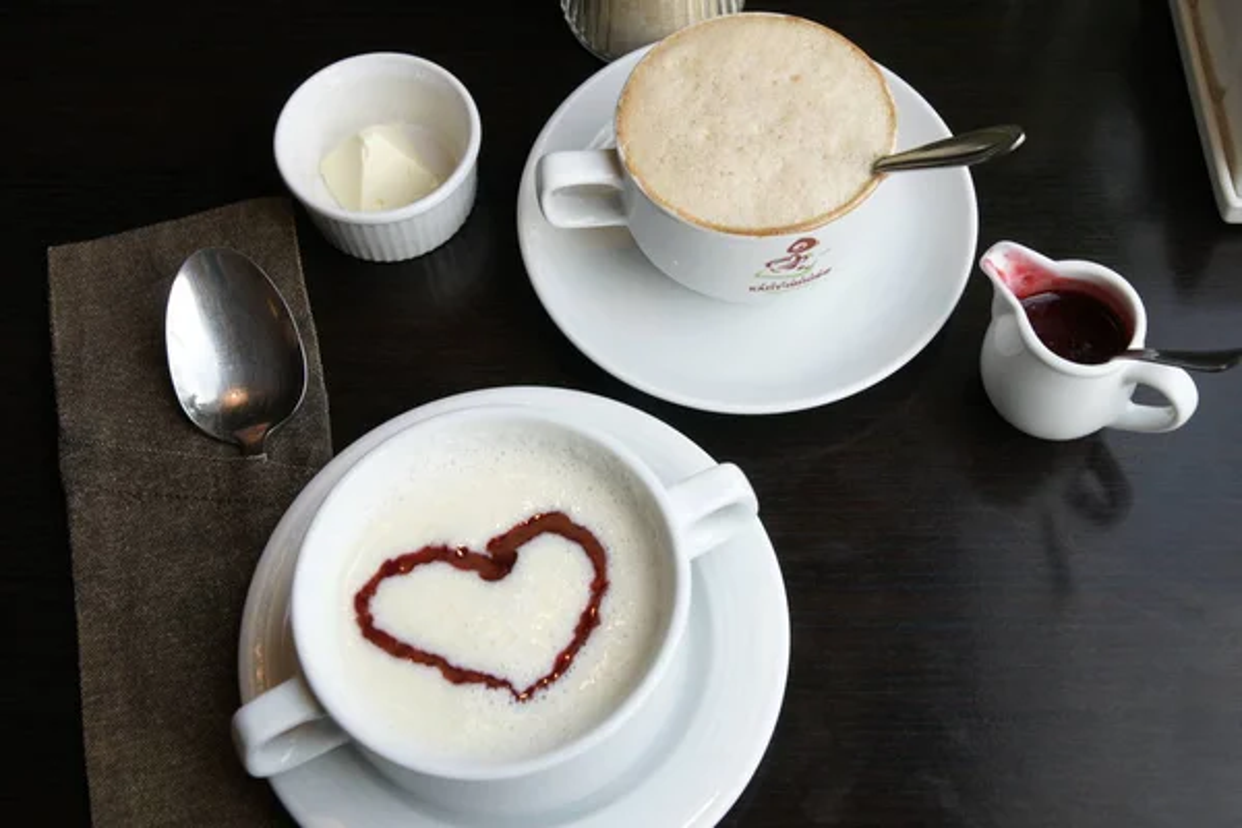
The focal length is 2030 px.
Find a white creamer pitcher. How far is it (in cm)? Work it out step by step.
Position in the image: (1062, 379)
Opposite edges: (980, 265), (1172, 429)
Size in pixels = √((1172 - 980)² + (429 - 265)²) = 253 px
Physical size ≈ 8.2 cm
Distance = focal length × physical size / size in pixels = 2030 × 8.2 / 253 = 65.8 cm
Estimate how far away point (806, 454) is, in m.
0.687
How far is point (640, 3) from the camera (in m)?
0.738
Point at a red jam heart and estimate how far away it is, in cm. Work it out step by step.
Position in the image: (491, 572)
Opposite edges: (359, 628), (607, 570)
Size in pixels = √((607 - 359)² + (628 - 570)²) = 255 px
Physical size ≈ 7.4 cm
Distance = focal length × physical size / size in pixels = 2030 × 7.4 / 255 = 58.9 cm
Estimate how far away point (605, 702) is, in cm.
57.0
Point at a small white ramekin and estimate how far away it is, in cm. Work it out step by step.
Position in the image: (373, 106)
Opposite edges: (336, 63), (431, 249)
Size in pixels = √((431 - 336)² + (249 - 63)²) = 209 px
Physical size ≈ 7.4 cm
Distance = focal length × physical size / size in pixels = 2030 × 7.4 / 209 = 71.9 cm
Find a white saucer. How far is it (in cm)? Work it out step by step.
Position in the image: (766, 334)
Opposite edges: (530, 280), (961, 288)
Size in pixels = √((961 - 530)² + (288 - 280)²) = 431 px
Physical size ≈ 14.6 cm
Distance = focal length × physical size / size in pixels = 2030 × 14.6 / 431 = 68.8 cm
